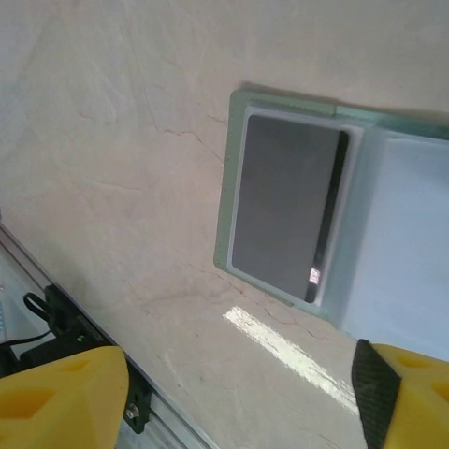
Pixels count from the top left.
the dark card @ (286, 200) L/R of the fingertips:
right
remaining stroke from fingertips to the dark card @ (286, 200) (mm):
100
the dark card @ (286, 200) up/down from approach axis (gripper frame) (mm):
4 up
